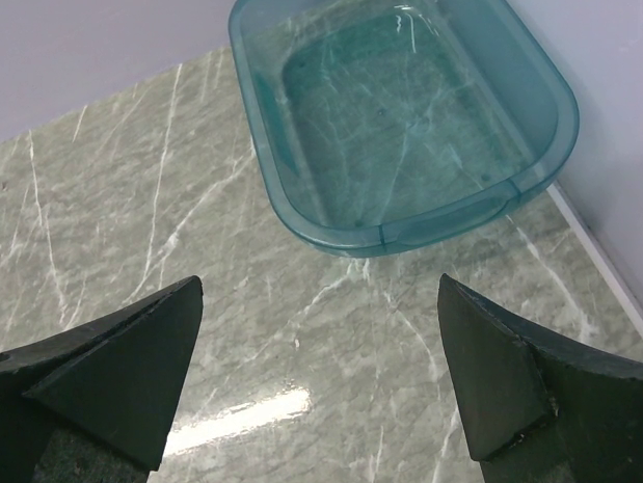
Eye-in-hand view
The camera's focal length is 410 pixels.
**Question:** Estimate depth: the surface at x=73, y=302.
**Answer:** Around 44.9 centimetres.

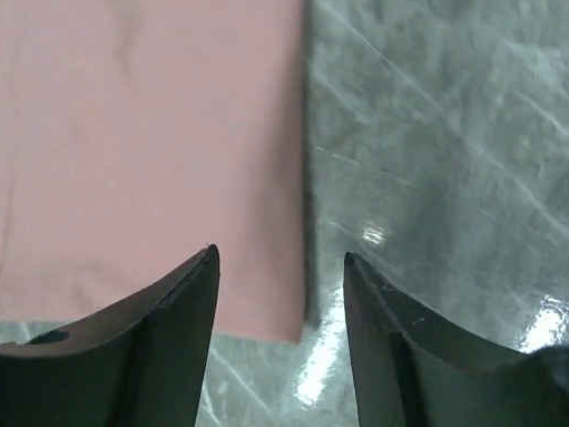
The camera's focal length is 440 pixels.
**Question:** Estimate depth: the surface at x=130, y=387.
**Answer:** Around 7.6 centimetres.

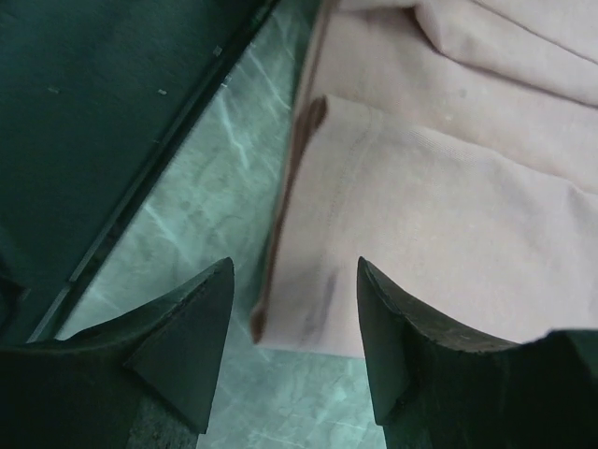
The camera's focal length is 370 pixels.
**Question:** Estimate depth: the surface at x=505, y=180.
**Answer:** Around 19.2 centimetres.

